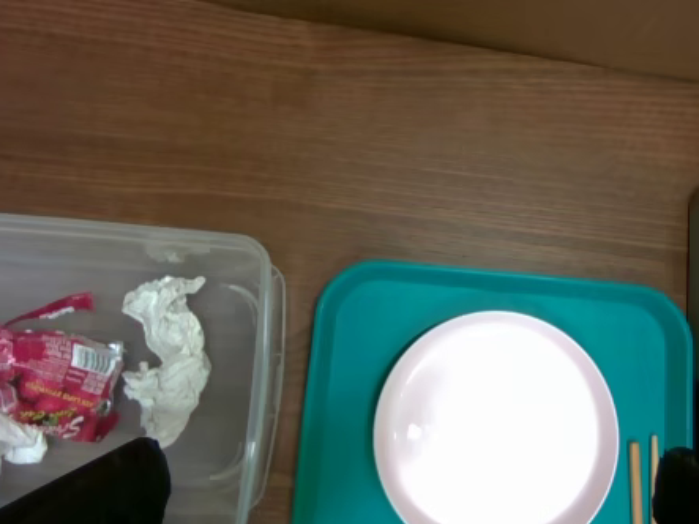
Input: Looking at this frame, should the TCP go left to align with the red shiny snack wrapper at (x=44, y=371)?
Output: yep
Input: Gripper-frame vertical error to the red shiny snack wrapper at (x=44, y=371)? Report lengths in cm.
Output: down 14.4 cm
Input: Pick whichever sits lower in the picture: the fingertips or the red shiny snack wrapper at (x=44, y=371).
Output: the fingertips
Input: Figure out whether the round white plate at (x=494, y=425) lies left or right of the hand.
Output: right
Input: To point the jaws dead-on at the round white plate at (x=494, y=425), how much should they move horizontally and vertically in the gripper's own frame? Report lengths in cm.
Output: right 6.4 cm; down 20.2 cm
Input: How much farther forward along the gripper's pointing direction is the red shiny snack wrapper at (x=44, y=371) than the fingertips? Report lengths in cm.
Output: around 22.9 cm
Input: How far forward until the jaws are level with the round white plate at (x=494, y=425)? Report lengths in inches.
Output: around 9.5 in
